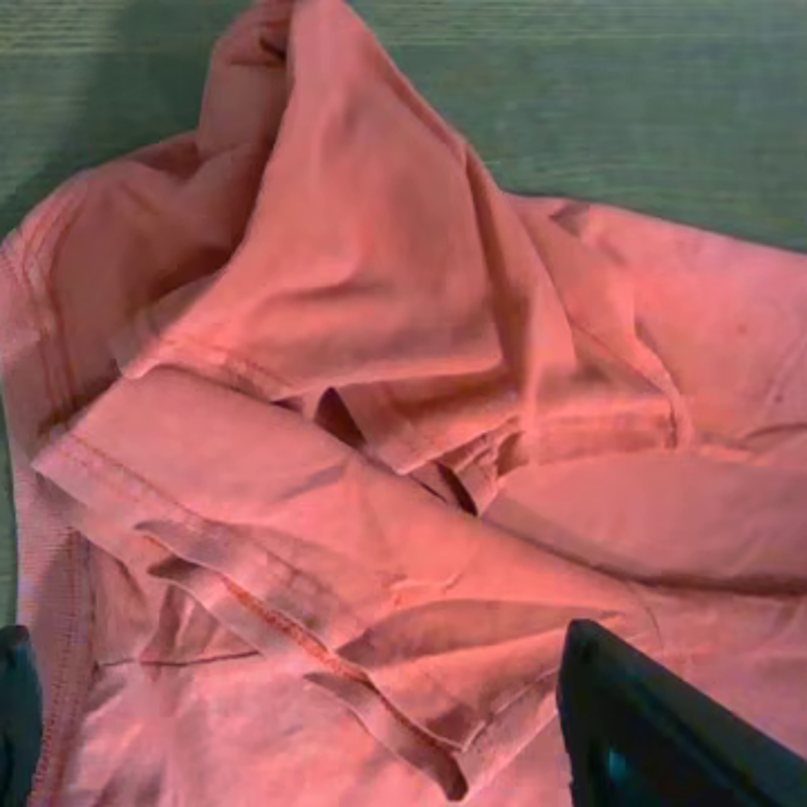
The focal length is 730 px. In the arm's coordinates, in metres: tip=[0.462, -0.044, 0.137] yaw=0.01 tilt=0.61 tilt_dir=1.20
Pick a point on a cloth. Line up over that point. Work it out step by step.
Cloth: at (429, 413)
Spot straight below the gripper: (193, 560)
Error right in the image ≈ 0.073 m
Error up in the image ≈ 0.046 m
Image right, in the arm's axes = (cos(yaw), sin(yaw)) = (cos(0.01), sin(0.01)) = (1.000, 0.010)
Image up, in the arm's axes = (-sin(yaw), cos(yaw)) = (-0.010, 1.000)
Move = error right · image right + error up · image up = 0.073 · (1.000, 0.010) + 0.046 · (-0.010, 1.000) = (0.073, 0.047) m
New position = tip + move = (0.462, -0.044) + (0.073, 0.047) = (0.535, 0.003) m
Distance to move = √(0.073² + 0.047²) = 0.087 m
Lined up to begin with (within 0.02 m)? 0.087 ≥ 0.02, so no
